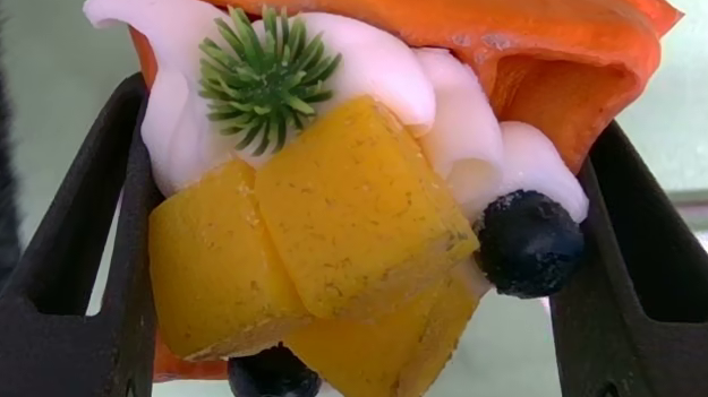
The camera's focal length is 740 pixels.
Camera-to-spot at pixel column 489, row 249 range?
Answer:
Roughly 10 centimetres.
What depth does the camera see the spot at pixel column 299, row 43 at?
Answer:
Maybe 9 centimetres.
What depth would a depth sensor at the camera report for the spot at pixel column 419, row 149?
Answer:
The spot at pixel column 419, row 149 sits about 9 centimetres away.
